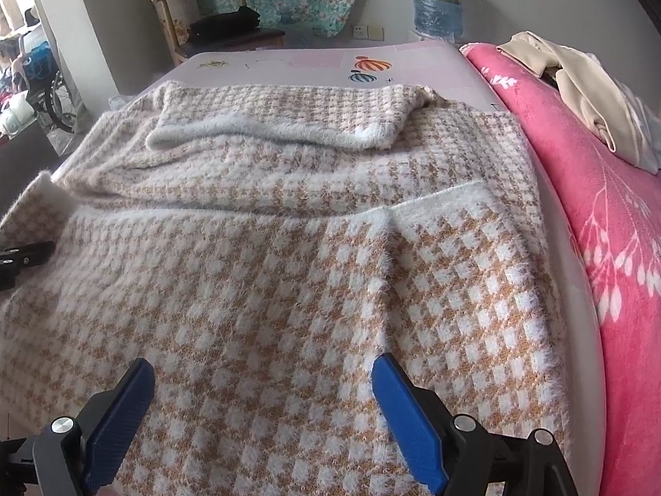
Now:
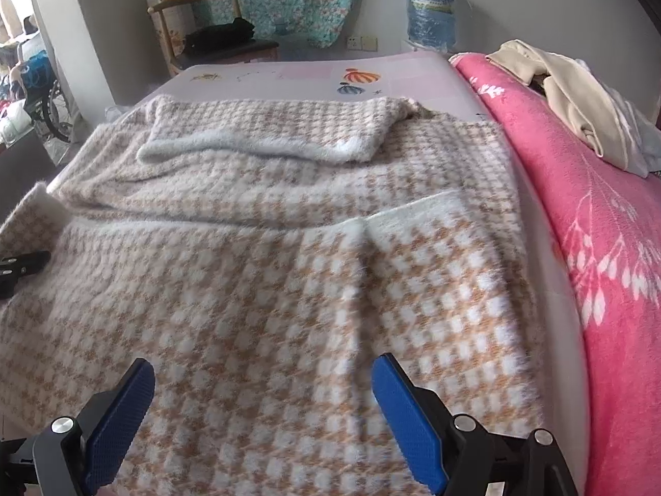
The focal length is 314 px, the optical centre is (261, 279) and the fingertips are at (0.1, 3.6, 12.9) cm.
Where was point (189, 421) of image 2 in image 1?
[208, 422]
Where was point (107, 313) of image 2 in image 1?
[118, 307]
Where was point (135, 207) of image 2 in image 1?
[145, 194]
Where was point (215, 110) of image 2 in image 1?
[226, 96]
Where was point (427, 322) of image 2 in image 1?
[454, 316]
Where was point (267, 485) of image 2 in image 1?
[292, 489]
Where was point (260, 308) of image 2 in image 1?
[282, 300]
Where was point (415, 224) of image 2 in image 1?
[442, 214]
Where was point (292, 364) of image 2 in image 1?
[316, 360]
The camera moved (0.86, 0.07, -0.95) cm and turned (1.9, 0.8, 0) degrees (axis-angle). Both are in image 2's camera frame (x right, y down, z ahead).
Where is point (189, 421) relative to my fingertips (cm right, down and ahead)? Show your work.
Same point in image 1: (208, 422)
Lens distortion: too large to triangulate
Depth ≈ 13.0 cm
Right of the camera ≈ -3.3 cm
Down from the camera ≈ 6.4 cm
From the fingertips = (right, down, depth) - fingertips = (-3.3, 6.4, 13.0) - (0.1, 3.6, 12.9) = (-3.4, 2.8, 0.1) cm
Between the fingers? no
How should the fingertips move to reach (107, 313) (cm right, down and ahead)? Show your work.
Same point in image 1: (118, 307)
Lens distortion: too large to triangulate
Depth ≈ 16.3 cm
Right of the camera ≈ -8.7 cm
Down from the camera ≈ 1.9 cm
From the fingertips = (right, down, depth) - fingertips = (-8.7, 1.9, 16.3) - (0.1, 3.6, 12.9) = (-8.8, -1.7, 3.4) cm
Between the fingers? no
